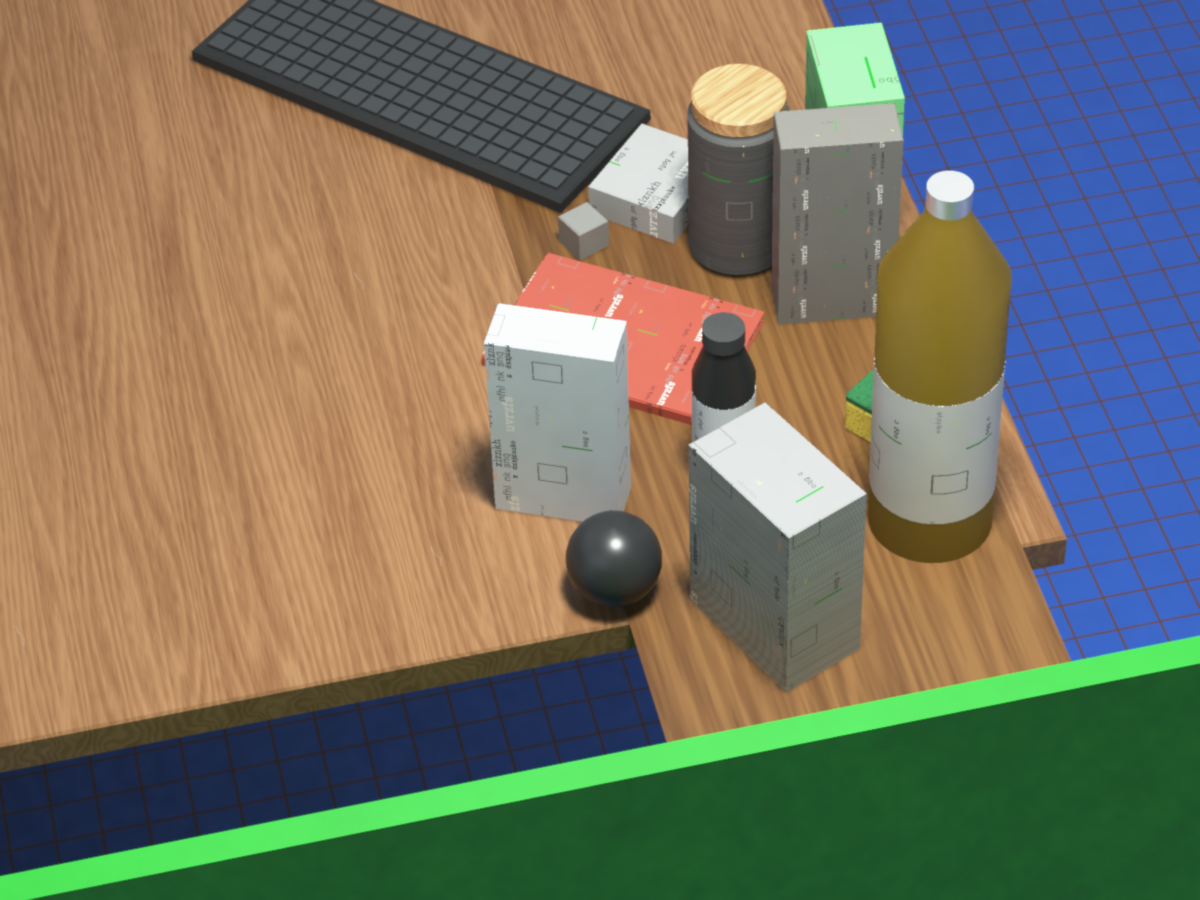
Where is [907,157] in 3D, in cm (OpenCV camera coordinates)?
(35.5, -33.8, 404.3)

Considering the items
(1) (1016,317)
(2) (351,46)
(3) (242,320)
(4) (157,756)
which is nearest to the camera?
(3) (242,320)

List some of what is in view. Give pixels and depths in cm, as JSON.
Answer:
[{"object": "jar", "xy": [732, 167], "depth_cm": 256.8}, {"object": "keyboard", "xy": [428, 92], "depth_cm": 279.0}]

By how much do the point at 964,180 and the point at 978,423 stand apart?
0.186 meters

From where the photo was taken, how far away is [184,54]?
2855 millimetres

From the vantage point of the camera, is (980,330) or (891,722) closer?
(891,722)

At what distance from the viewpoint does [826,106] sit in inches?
100.49

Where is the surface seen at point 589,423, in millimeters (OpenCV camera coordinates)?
(-7, -18, 2404)

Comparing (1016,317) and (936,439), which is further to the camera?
(1016,317)

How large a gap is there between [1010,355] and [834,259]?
1271 millimetres

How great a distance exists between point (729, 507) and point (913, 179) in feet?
5.801

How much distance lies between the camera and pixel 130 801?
11.186 feet

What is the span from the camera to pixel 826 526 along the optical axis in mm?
2271

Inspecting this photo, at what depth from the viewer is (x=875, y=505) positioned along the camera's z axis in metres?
2.439

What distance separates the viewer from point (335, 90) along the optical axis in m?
2.791

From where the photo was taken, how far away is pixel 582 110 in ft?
9.074

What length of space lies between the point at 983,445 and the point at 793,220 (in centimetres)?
26.1

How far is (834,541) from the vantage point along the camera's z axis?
2288 mm
